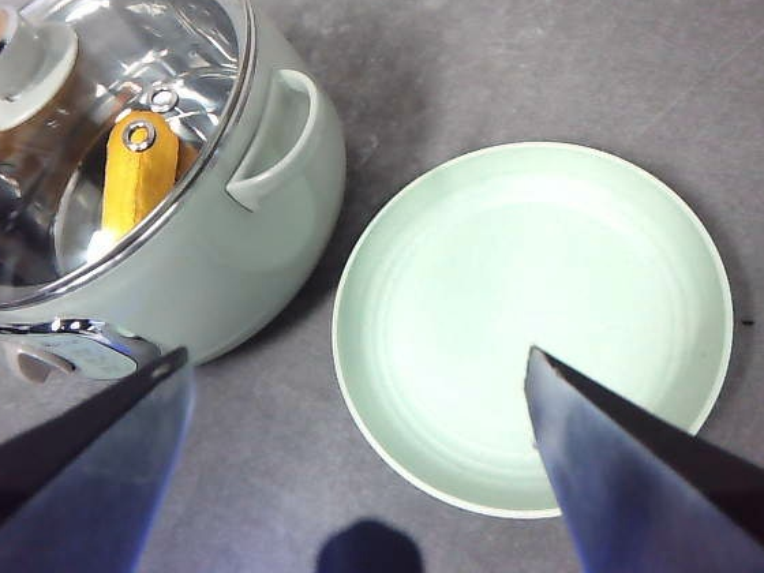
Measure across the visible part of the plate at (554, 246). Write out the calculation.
True size ≈ 19.8 cm
Edge pixels: (358, 423), (698, 220)
Size in the image = √((698 − 358)² + (423 − 220)²) = 396 px
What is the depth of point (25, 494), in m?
0.075
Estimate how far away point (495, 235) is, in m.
0.362
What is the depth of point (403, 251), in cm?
37.8
